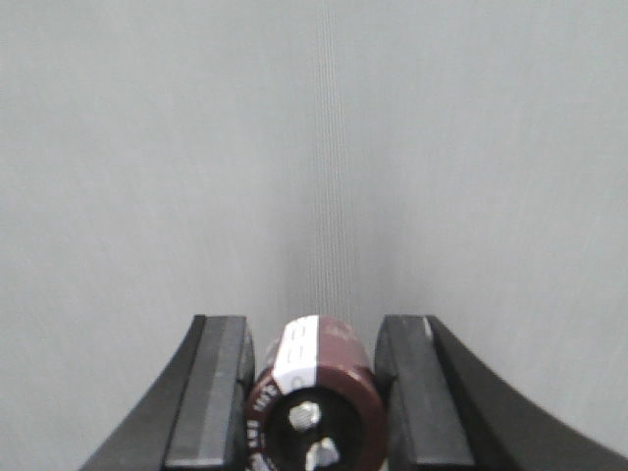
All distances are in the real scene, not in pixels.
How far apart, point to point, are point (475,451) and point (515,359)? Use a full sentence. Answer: A straight line from point (475,451) to point (515,359) would be 24.2 centimeters long.
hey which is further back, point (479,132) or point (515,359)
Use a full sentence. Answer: Of point (479,132) and point (515,359), the one sitting further away is point (479,132).
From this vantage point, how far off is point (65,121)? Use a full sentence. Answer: As far as I can tell, point (65,121) is 40.8 centimeters from the camera.
